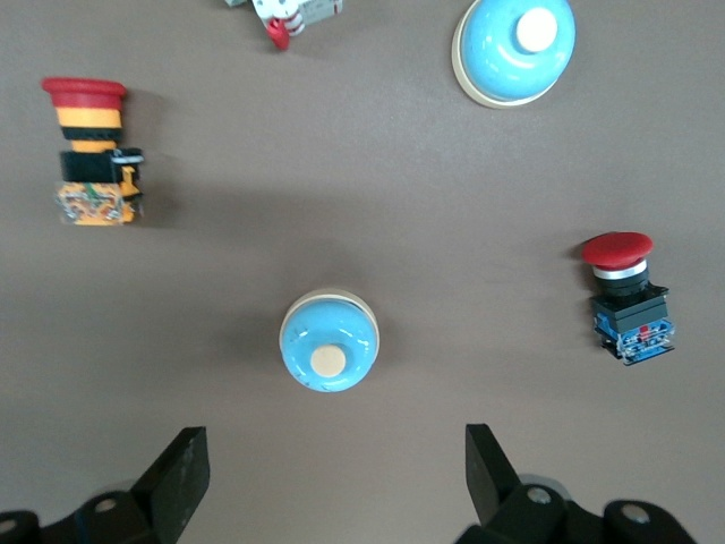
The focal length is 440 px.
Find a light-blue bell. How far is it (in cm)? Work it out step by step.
Location: (512, 50)
Edge pixels: (452, 54), (571, 54)
Span in the image = 571 - 452 = 119 px
True span ~ 6.2 cm
Depth = focal length * true span / span in the image = 440 * 6.2 / 119 = 22.9 cm
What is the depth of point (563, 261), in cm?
28.4
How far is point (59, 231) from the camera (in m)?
0.268
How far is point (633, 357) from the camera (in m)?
0.272
